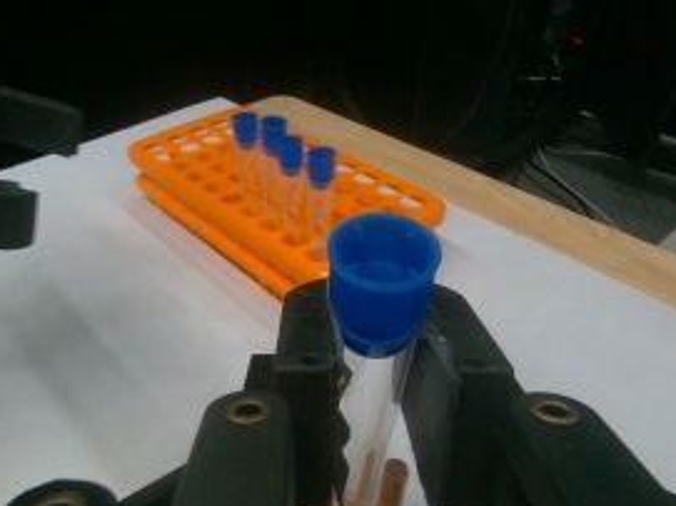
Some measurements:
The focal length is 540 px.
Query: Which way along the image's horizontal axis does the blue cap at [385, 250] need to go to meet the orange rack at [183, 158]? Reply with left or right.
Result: Left
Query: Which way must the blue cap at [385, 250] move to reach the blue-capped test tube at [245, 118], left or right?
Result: Left
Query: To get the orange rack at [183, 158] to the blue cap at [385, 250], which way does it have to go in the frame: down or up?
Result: Down
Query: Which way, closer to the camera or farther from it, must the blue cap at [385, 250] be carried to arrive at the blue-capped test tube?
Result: Farther
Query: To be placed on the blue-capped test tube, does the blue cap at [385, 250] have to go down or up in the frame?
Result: Up
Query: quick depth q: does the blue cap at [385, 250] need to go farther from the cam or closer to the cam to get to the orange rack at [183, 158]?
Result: Farther
